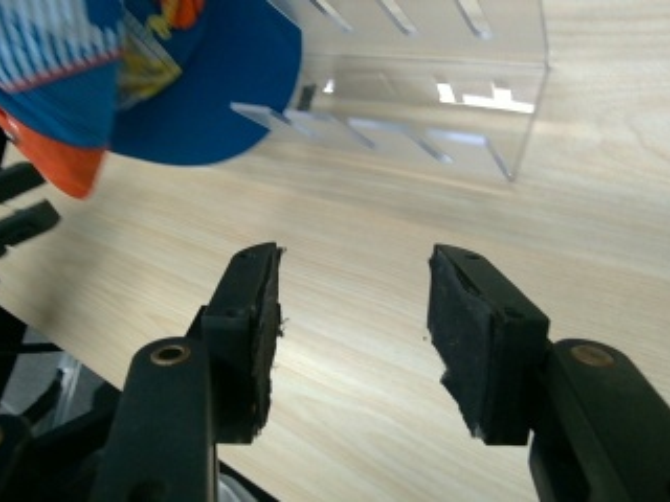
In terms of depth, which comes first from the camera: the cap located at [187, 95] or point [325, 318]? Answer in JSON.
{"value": "cap located at [187, 95]"}

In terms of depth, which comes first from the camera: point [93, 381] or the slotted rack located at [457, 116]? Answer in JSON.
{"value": "slotted rack located at [457, 116]"}

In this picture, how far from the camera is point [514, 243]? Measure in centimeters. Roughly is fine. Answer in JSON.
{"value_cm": 23}

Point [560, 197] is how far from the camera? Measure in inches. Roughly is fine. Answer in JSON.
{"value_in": 9}

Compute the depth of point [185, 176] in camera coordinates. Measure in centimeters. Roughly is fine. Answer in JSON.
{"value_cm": 36}

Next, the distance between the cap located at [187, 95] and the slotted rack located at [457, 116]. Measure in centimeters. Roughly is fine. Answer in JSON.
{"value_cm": 15}

